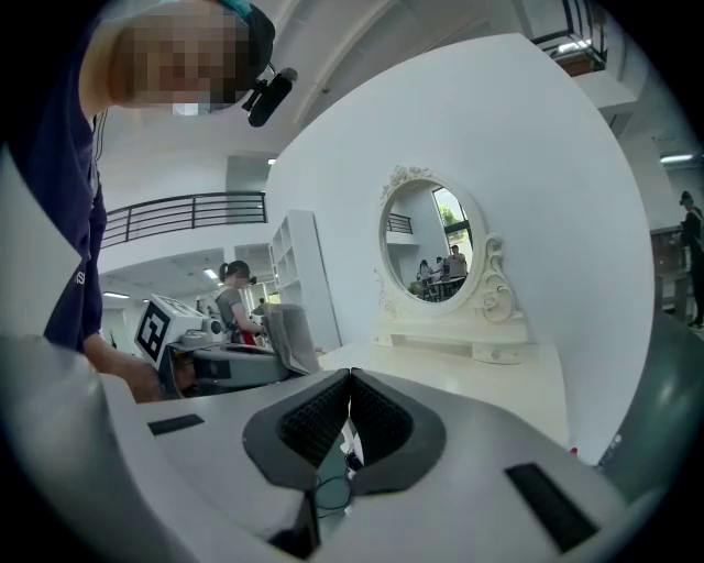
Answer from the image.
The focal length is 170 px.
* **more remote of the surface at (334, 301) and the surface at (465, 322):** The surface at (334, 301)
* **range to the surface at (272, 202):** 2.7 m
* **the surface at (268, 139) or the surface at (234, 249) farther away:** The surface at (268, 139)
